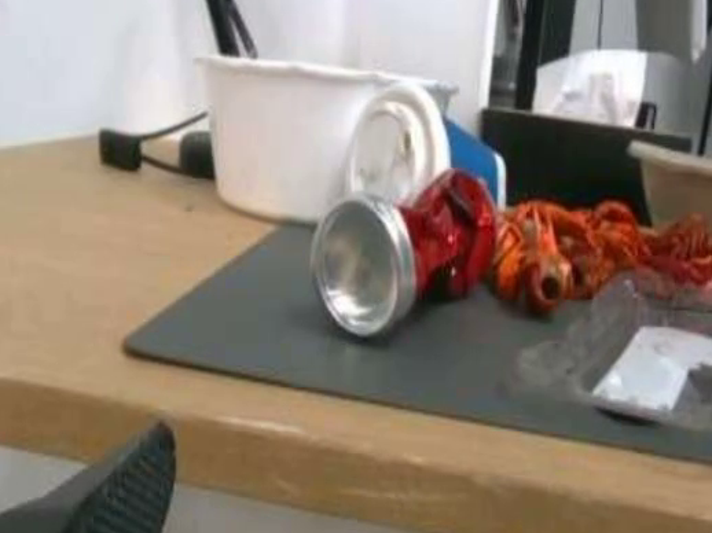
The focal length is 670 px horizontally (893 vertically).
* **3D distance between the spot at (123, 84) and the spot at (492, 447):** 773 mm
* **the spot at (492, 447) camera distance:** 231 mm
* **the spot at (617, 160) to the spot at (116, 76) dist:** 615 mm
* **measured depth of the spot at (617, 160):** 695 mm
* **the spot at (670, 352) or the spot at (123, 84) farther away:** the spot at (123, 84)
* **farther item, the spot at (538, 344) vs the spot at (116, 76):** the spot at (116, 76)
